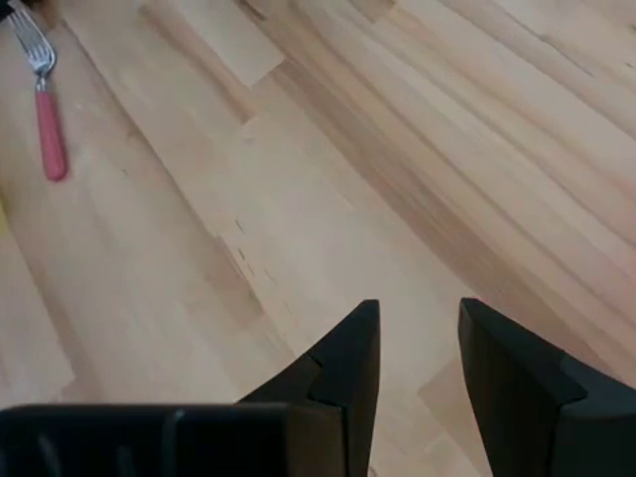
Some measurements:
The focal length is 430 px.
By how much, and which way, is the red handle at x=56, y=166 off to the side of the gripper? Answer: About 0.296 metres left, I think.
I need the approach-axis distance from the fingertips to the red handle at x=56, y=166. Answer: Something like 0.274 metres.
